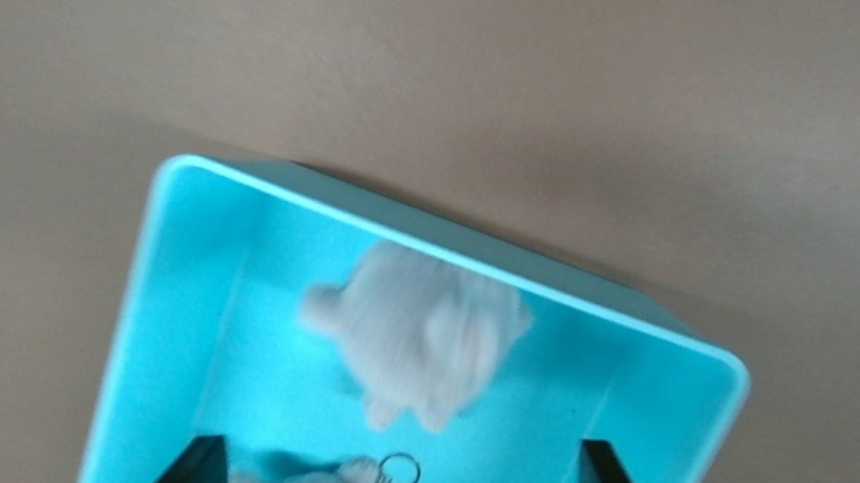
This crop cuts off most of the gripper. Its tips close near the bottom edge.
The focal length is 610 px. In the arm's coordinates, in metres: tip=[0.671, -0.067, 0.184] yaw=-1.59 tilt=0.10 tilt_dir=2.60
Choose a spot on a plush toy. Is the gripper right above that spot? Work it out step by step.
Plush toy: pixel (424, 328)
Where the gripper would land: (430, 341)
Gap right in the image ≈ -0.003 m
Gap up in the image ≈ 0.007 m
Image right, in the arm's axes = (cos(yaw), sin(yaw)) = (cos(-1.59), sin(-1.59)) = (-0.019, -1.000)
Image up, in the arm's axes = (-sin(yaw), cos(yaw)) = (1.000, -0.019)
Move = gap right · image right + gap up · image up = -0.003 · (-0.019, -1.000) + 0.007 · (1.000, -0.019) = (0.007, 0.003) m
New position = tip + move = (0.671, -0.067) + (0.007, 0.003) = (0.678, -0.064) m
Distance to move = √(0.007² + 0.003²) = 0.008 m
Lined up (within 0.02 m)? 0.008 < 0.02, so yes
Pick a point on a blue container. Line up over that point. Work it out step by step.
Blue container: pixel (214, 356)
Where the gripper would land: (430, 341)
Gap right in the image ≈ -0.132 m
Gap up in the image ≈ -0.034 m
Image right, in the arm's axes = (cos(yaw), sin(yaw)) = (cos(-1.59), sin(-1.59)) = (-0.019, -1.000)
Image up, in the arm's axes = (-sin(yaw), cos(yaw)) = (1.000, -0.019)
Move = gap right · image right + gap up · image up = -0.132 · (-0.019, -1.000) + (-0.034) · (1.000, -0.019) = (-0.031, 0.133) m
New position = tip + move = (0.671, -0.067) + (-0.031, 0.133) = (0.640, 0.066) m
Distance to move = √((-0.031)² + 0.133²) = 0.137 m
Lined up to begin with (within 0.02 m)? 0.137 ≥ 0.02, so no
